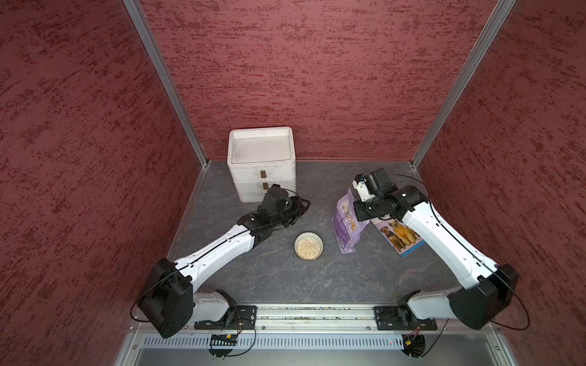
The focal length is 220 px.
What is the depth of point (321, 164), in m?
1.225
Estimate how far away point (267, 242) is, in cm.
93.0
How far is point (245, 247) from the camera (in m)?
0.551
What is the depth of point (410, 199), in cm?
52.3
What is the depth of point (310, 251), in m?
0.853
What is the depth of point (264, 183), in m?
0.956
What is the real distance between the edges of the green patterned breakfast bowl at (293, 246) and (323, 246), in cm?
12.1
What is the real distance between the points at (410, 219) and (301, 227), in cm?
54.2
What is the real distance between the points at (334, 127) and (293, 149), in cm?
29.5
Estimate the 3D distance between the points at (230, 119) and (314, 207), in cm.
58.6
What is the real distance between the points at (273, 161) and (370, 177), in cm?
41.1
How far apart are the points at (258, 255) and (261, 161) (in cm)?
38.0
